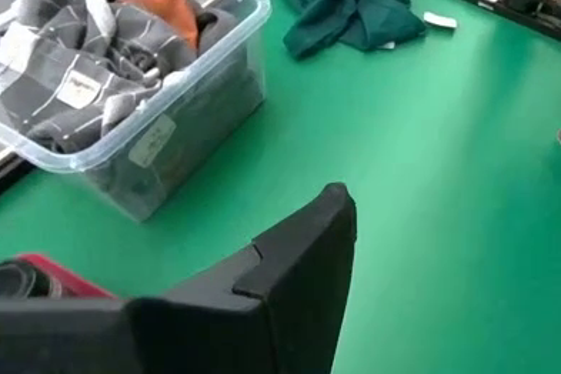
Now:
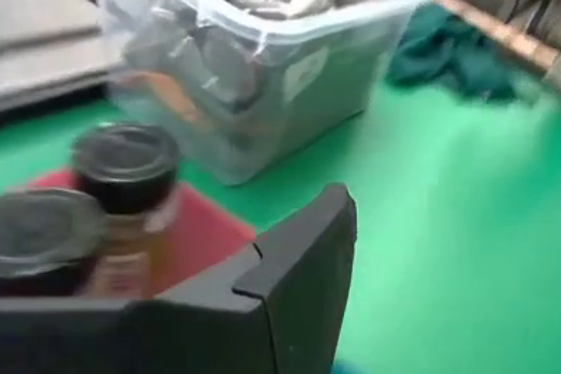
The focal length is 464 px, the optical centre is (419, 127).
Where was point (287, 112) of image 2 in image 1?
[152, 169]
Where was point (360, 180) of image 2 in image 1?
[251, 183]
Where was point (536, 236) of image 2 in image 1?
[409, 198]
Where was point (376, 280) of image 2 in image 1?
hidden
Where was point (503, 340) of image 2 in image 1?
[353, 305]
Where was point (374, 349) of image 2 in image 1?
hidden
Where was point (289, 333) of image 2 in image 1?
on the gripper
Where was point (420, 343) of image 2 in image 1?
hidden
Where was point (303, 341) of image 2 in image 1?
on the gripper
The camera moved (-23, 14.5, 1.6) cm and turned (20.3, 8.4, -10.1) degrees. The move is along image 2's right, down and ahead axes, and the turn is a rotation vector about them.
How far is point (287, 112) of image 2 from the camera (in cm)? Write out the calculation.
Match in image 1: (152, 169)
Lens distortion: small
With the camera's turn undone = (152, 169) rotated by (-20.3, -8.4, 10.1) degrees = (2, 295)
Parallax in x = 2 - 287 = -285 px
Pixels from centre = 2 - 419 = -417 px
Depth = (focal length * move right - pixels from centre * move ahead) / parallax = (464 * (-23) - (-417) * 1.6) / (-285) = (-10672 - (-667.2)) / (-285) = -10004.8 / (-285) = 35.1 cm
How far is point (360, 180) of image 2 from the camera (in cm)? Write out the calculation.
Match in image 1: (251, 183)
Lens distortion: small
With the camera's turn undone = (251, 183) rotated by (-20.3, -8.4, 10.1) degrees = (120, 331)
Parallax in x = 120 - 360 = -240 px
Pixels from centre = 120 - 419 = -299 px
Depth = (focal length * move right - pixels from centre * move ahead) / parallax = (464 * (-23) - (-299) * 1.6) / (-240) = (-10672 - (-478.4)) / (-240) = -10193.6 / (-240) = 42.5 cm
